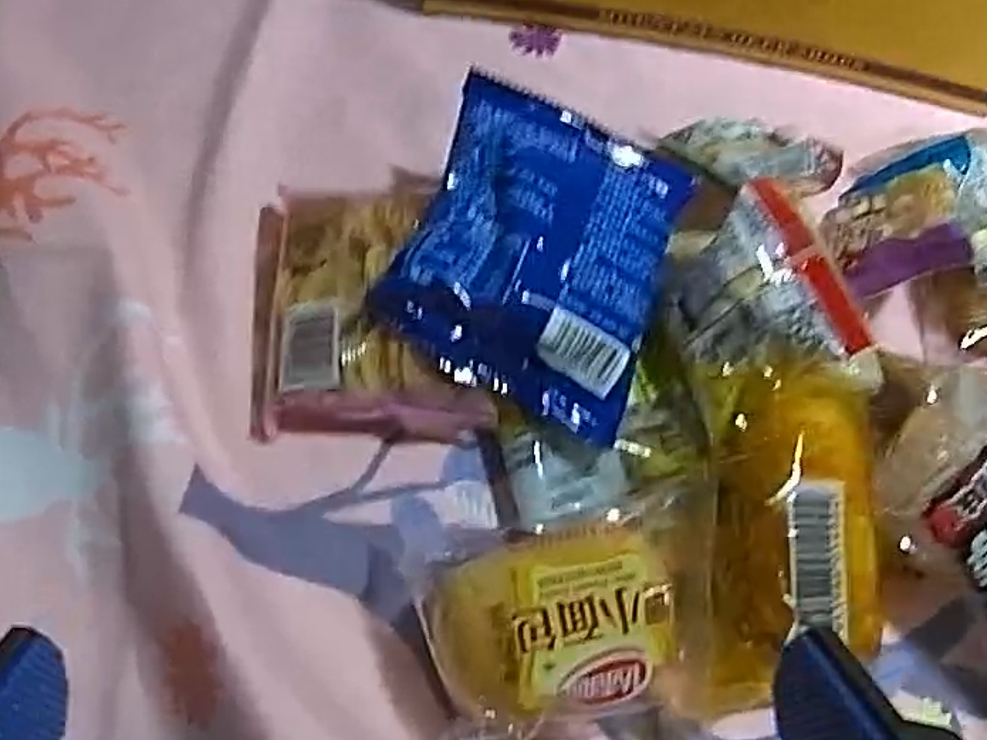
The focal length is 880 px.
In the image, to move the blue packet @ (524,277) to the pink floral cloth @ (208,34), is the direction down or up?
[A] down
[B] up
-> B
For grasp planning: is the width of the blue packet more than 5.6 centimetres?
[A] Yes
[B] No
-> A
right or left: where does the pink floral cloth @ (208,34) have to go to get to the blue packet?
[A] left
[B] right
-> B
Seen from the camera, does the pink floral cloth @ (208,34) have to move closer or farther to get over to the blue packet?
[A] closer
[B] farther
-> A
